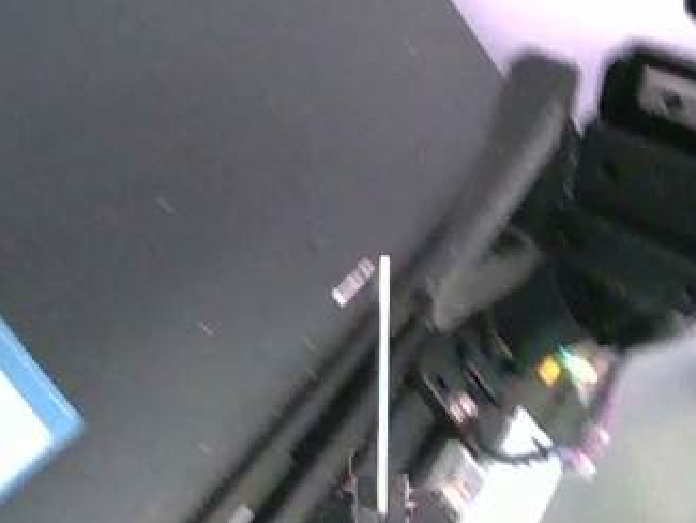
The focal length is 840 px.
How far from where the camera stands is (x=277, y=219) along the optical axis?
43.4 centimetres

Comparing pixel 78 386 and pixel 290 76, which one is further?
pixel 290 76

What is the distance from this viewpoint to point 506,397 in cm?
49.9

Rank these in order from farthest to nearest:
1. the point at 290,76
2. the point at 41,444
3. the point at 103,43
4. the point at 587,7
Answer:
the point at 587,7, the point at 290,76, the point at 103,43, the point at 41,444

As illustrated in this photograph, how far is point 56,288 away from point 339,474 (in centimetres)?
15.4

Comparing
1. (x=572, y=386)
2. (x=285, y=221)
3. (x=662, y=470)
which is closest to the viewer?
(x=285, y=221)

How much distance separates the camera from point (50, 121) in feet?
1.17

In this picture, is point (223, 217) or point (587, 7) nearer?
point (223, 217)

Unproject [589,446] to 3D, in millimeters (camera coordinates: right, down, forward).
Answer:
(161, 123, 555)

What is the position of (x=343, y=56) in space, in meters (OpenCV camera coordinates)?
(-0.003, -0.131, 0.537)

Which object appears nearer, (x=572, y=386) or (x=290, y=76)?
(x=290, y=76)

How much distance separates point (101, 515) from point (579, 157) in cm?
20.6

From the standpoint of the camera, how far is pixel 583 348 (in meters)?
0.51

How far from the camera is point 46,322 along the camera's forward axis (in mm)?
319

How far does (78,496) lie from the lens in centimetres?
30.1

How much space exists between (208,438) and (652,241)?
0.652ft

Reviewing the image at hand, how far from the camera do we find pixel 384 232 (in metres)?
0.50

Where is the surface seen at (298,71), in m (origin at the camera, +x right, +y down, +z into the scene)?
(-0.029, -0.112, 0.496)

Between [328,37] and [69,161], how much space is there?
230mm

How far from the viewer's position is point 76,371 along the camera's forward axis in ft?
1.05

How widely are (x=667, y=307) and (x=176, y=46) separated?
287 mm

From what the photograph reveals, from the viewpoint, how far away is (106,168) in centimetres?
36.8

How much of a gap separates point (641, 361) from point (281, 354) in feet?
1.26
